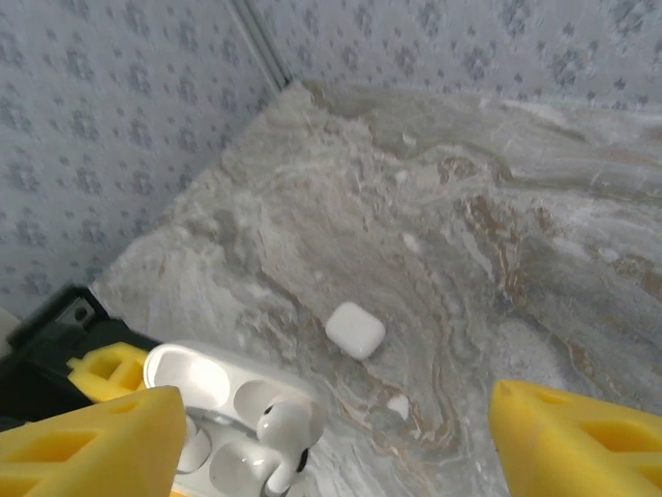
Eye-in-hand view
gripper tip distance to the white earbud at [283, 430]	30mm
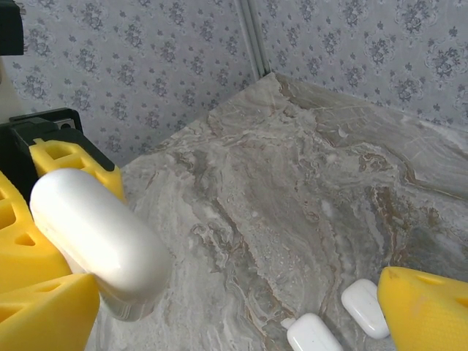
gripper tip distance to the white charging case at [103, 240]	45mm
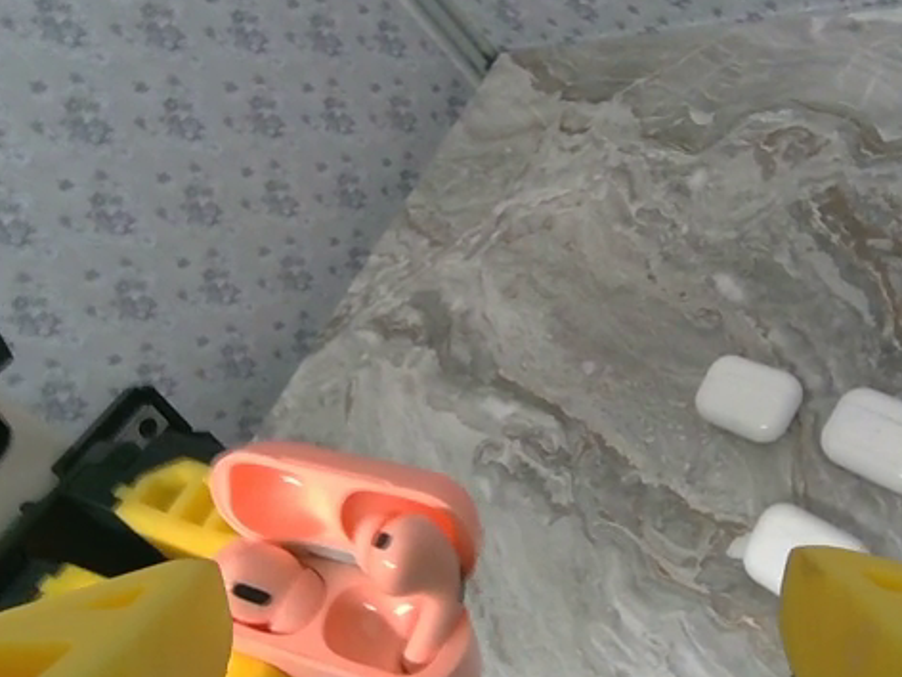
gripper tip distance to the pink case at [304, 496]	67mm
